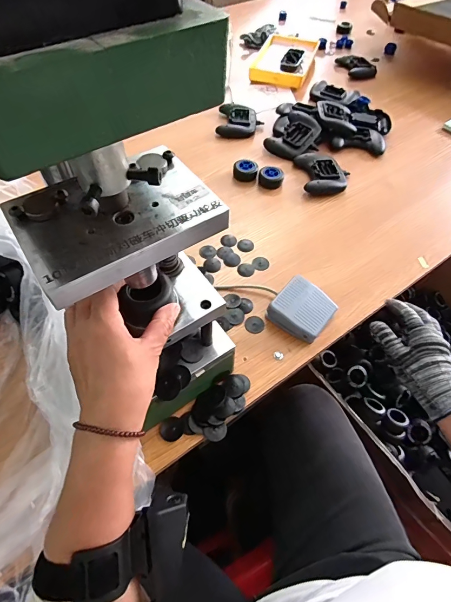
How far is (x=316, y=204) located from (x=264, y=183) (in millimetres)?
120

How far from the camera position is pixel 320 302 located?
54.1 cm

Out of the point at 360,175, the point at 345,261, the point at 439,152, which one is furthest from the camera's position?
the point at 439,152

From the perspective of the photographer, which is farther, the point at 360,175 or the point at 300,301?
the point at 360,175

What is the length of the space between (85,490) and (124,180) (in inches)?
8.64

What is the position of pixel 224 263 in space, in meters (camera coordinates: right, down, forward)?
(-0.002, -0.066, 0.620)

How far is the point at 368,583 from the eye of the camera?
0.875ft

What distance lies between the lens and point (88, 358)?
0.873ft

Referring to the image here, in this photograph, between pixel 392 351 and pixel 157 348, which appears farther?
pixel 392 351

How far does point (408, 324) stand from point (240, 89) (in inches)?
33.84

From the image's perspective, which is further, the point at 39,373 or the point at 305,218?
the point at 305,218

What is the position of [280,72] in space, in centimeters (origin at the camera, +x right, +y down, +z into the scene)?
(15.8, -65.8, 100.9)

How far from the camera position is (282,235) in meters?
0.675

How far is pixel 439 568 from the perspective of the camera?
0.872ft

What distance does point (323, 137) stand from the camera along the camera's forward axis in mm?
853

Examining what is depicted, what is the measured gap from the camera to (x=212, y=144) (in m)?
0.847

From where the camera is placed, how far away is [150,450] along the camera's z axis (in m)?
0.431

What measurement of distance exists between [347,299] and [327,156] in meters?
0.393

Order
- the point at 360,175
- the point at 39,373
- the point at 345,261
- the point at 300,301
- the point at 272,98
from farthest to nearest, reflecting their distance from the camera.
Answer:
the point at 272,98 → the point at 360,175 → the point at 345,261 → the point at 300,301 → the point at 39,373

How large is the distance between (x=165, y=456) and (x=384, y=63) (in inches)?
55.18

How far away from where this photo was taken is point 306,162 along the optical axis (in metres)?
0.785

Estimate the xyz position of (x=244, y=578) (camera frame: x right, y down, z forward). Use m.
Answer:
(0.040, 0.589, 0.743)

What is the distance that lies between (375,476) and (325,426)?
100 mm
